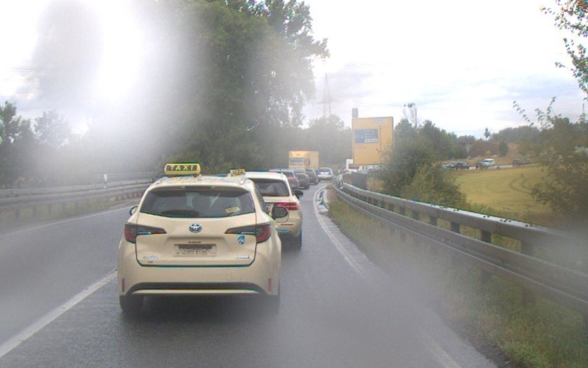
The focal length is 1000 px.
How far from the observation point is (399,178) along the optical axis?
38.6 meters

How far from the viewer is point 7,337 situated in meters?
9.40

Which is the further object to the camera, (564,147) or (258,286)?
(564,147)

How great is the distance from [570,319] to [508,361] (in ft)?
6.29

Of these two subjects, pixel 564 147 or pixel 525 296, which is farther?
pixel 564 147

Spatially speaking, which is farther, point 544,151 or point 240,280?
point 544,151

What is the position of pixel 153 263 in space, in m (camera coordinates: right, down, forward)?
(-1.41, 0.76, 10.09)

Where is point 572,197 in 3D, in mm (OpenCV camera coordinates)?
(3811, 170, 13737)

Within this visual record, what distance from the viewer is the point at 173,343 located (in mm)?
9544

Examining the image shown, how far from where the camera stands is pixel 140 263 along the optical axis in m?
10.1

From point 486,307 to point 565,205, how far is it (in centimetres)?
381

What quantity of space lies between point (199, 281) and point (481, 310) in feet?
9.56

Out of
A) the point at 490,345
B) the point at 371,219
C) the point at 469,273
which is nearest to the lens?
the point at 490,345

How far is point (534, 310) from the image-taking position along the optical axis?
968cm

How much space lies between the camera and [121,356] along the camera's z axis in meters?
8.36

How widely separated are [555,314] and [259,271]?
9.56ft

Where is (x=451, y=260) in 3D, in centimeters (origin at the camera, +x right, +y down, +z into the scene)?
(234, 108, 1492)

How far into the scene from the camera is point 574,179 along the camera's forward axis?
44.0ft

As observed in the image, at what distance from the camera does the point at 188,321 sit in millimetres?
10247

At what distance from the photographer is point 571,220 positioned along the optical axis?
14.8 metres

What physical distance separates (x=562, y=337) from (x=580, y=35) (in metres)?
6.23

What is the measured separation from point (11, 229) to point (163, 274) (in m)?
16.8

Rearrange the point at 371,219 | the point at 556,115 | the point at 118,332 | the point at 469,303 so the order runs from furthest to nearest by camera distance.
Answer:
the point at 371,219
the point at 556,115
the point at 469,303
the point at 118,332
